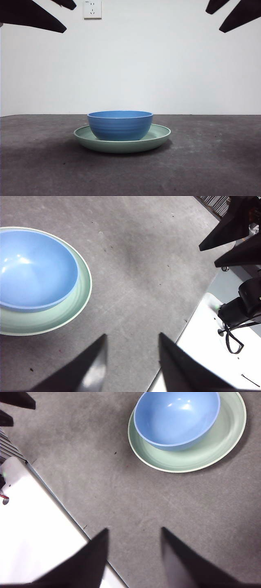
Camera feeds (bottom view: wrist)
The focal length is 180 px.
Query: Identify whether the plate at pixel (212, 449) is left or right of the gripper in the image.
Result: Right, as far as I can tell.
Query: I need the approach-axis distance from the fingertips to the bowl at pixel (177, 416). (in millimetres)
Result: The bowl at pixel (177, 416): 270mm.
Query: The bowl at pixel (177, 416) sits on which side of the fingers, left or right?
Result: Should be right.
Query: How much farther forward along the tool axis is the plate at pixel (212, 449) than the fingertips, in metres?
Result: 0.202m in the pointing direction.
